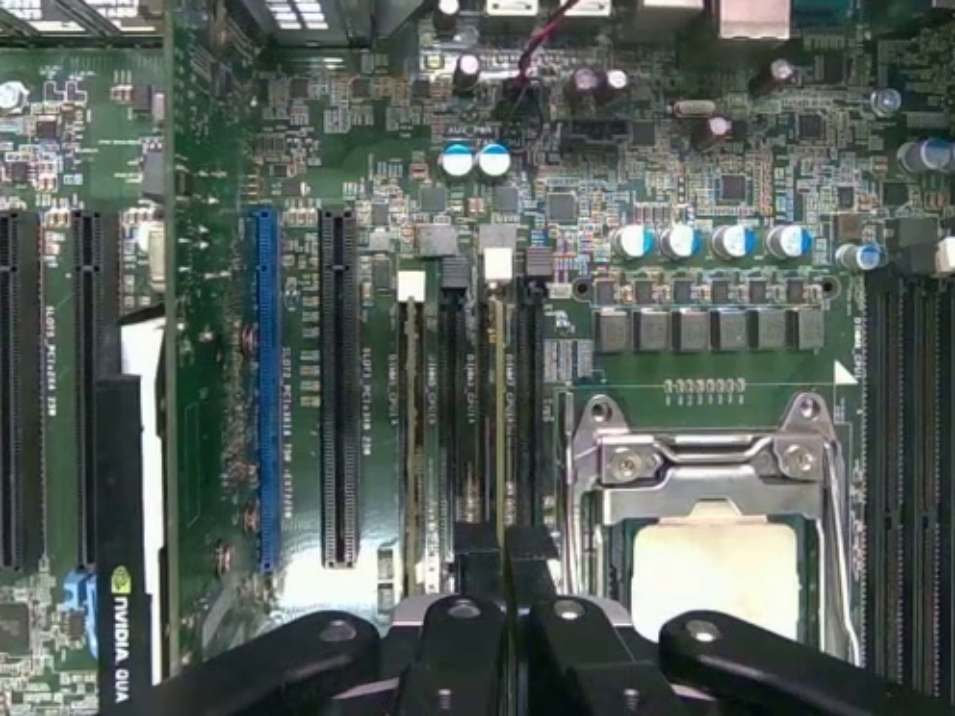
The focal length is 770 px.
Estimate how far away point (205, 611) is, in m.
0.141
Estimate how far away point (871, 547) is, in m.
0.203
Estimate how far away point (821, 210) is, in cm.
20.3
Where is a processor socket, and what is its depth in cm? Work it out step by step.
Location: (715, 564)
Edges: (566, 529), (845, 527)
Apparent size = √((845 − 566)² + (529 − 527)²) = 279 px
True size ≈ 7.3 cm
Depth = focal length × true size ÷ apparent size = 770 × 7.3 ÷ 279 = 20.1 cm
